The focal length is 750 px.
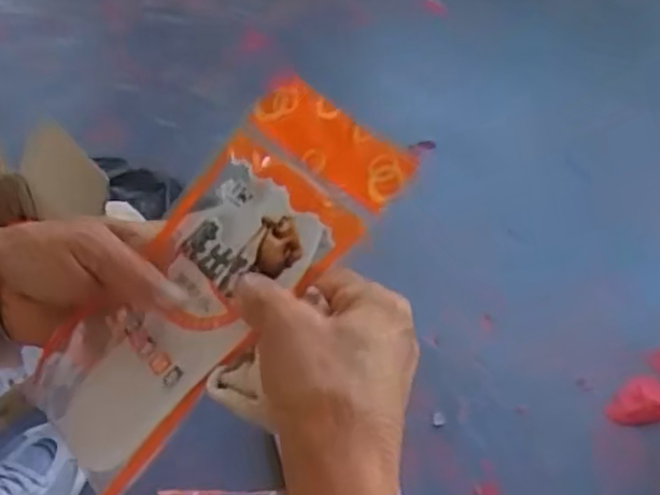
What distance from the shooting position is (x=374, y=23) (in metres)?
1.35

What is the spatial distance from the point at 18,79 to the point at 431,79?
72.3 cm

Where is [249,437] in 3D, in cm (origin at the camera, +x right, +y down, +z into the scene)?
(-8.3, 19.4, 75.3)

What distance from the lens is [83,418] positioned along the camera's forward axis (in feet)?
1.10

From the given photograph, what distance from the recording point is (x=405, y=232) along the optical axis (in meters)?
1.24

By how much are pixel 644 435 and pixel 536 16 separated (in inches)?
33.08

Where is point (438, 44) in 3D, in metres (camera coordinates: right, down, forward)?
(0.185, -0.356, 1.387)

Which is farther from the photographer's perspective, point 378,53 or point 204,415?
point 378,53

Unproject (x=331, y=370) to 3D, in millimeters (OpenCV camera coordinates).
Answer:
(0, 44, 270)

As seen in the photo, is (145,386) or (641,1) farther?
(641,1)

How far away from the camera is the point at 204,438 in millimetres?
751

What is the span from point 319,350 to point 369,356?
19 mm

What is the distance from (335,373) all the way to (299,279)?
0.238 feet

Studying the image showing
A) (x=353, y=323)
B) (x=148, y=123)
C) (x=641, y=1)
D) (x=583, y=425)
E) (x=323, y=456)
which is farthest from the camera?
(x=641, y=1)

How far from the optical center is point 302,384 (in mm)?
267

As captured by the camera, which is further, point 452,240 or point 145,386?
point 452,240

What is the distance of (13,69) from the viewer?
115.8cm

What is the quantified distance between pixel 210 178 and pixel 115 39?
0.89 metres

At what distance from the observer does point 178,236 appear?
1.176 ft

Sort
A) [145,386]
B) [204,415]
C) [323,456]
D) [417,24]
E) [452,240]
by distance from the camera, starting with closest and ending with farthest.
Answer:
1. [323,456]
2. [145,386]
3. [204,415]
4. [452,240]
5. [417,24]

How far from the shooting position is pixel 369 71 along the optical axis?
1.40 meters

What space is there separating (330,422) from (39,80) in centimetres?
104.5

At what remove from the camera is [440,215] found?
4.070ft
